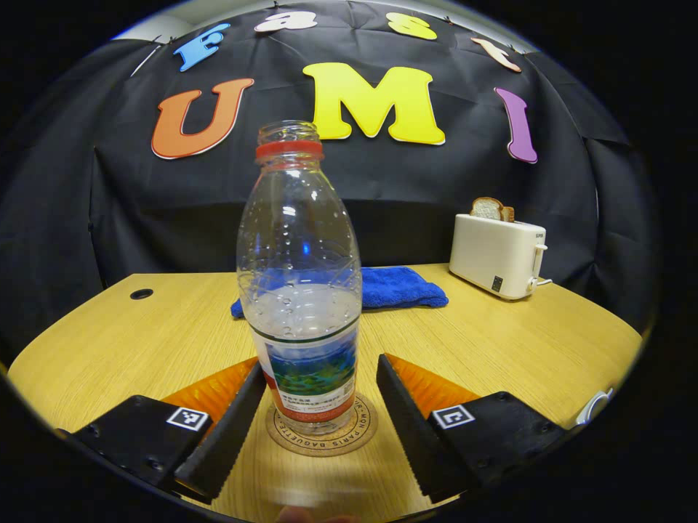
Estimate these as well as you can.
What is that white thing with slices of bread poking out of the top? It's a toaster.
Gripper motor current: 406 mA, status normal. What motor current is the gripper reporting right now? 406 mA
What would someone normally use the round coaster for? It goes under a drink to protect the table from moisture and marks.
Has the table at x=151, y=342 got more than 0.08 m of space between it and the camera? Return JSON. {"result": true}
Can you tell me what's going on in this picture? A gripper's two jaws are on either side of an open, clear plastic bottle on a wooden table, with a blue cloth, a white appliance and colourful letters on a black backdrop behind it.
